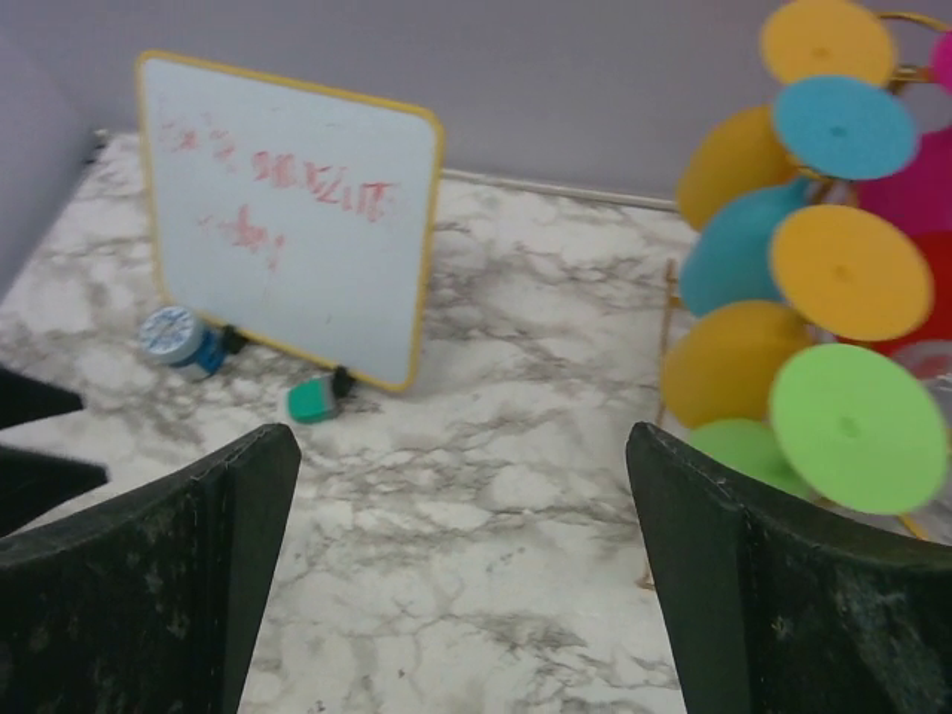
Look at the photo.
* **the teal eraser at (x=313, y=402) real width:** 5.2cm
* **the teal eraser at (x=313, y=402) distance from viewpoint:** 63.1cm
